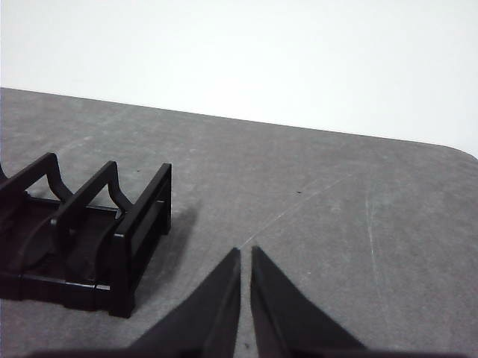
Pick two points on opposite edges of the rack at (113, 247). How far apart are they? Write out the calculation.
Physical size ≈ 10.0 cm
Opposite edges: (75, 308), (86, 181)
Apparent size = √((86 − 75)² + (308 − 181)²) = 127 px
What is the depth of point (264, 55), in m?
0.673
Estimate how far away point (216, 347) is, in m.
0.076
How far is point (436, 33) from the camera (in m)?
0.636
